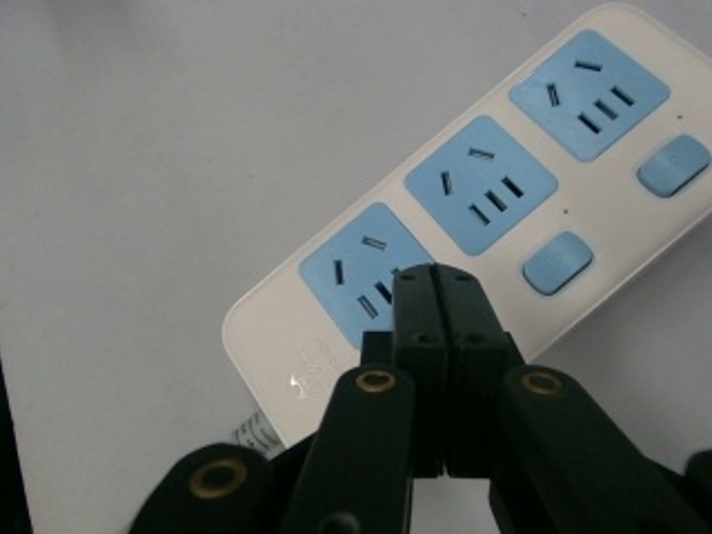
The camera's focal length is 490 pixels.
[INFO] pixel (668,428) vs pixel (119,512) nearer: Pixel (668,428).
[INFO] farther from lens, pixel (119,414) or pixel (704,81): Pixel (119,414).
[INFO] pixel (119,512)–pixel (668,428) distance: 18.8 centimeters.
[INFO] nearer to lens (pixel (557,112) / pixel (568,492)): Pixel (568,492).
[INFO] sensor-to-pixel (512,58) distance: 18.1 centimeters.
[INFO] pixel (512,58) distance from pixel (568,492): 17.3 centimeters.
